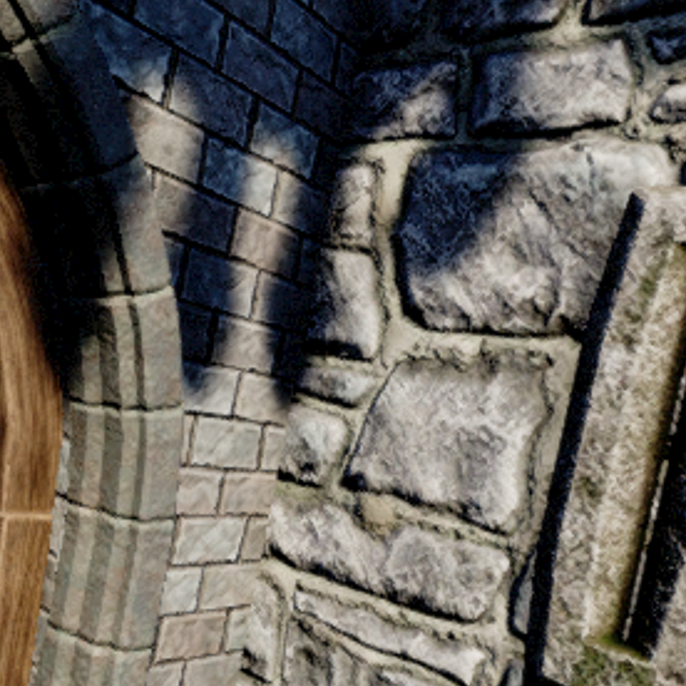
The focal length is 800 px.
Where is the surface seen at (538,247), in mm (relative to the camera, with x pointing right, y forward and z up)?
(610, 2669, 281)

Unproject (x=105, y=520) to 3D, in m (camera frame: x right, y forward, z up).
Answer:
(-0.72, 2.28, -0.54)

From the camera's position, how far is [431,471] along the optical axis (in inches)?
108

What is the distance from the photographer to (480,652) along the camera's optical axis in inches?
98.6

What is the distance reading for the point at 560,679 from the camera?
7.53 ft

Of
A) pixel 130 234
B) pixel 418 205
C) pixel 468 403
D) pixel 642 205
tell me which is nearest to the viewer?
pixel 130 234

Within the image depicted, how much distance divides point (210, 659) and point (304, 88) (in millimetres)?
2165

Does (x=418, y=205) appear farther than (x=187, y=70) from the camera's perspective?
Yes

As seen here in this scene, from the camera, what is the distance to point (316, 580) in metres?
2.92

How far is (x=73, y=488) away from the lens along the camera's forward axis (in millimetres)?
2330

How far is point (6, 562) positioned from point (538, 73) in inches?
90.2

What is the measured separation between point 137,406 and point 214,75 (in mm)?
1126

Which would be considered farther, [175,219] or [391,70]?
[391,70]

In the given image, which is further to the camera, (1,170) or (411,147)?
(411,147)

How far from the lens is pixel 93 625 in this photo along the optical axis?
7.37ft

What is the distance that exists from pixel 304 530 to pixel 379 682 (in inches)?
24.7

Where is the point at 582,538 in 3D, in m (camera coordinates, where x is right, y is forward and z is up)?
(0.70, 2.35, -0.59)

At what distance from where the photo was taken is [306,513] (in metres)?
3.01

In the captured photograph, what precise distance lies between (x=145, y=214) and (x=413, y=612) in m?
1.57

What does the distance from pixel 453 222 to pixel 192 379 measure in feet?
3.45

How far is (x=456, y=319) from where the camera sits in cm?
279

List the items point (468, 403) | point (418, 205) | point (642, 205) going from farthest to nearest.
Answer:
point (418, 205) → point (468, 403) → point (642, 205)

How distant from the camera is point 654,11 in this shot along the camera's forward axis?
2.60 meters
